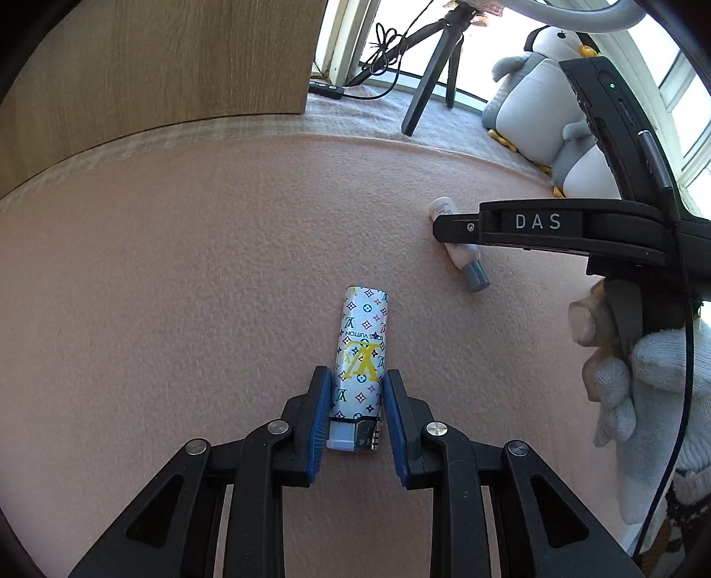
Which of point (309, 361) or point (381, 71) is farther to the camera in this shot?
point (381, 71)

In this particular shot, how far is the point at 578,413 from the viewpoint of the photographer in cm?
15.7

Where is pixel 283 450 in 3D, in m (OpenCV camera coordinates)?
(-0.023, 0.045, 0.074)

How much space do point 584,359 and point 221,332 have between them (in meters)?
0.29

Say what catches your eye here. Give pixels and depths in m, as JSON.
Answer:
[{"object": "patterned lighter", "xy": [361, 356], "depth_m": 0.127}]

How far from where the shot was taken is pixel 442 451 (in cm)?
7.1

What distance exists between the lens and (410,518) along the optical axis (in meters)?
0.10

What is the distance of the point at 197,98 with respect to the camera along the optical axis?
175 millimetres

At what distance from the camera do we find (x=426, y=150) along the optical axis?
9.69 inches

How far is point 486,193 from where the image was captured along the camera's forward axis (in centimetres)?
24.0

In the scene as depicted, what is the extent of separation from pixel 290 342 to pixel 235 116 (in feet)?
0.78

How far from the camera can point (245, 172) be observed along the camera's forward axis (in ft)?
0.57

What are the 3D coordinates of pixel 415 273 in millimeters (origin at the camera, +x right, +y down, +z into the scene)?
(37, -19, 169)

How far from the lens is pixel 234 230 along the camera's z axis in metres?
0.15

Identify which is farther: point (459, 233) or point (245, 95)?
point (245, 95)

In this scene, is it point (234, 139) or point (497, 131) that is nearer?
point (234, 139)

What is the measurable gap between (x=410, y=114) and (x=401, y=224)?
0.16 meters

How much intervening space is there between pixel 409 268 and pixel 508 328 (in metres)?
0.08
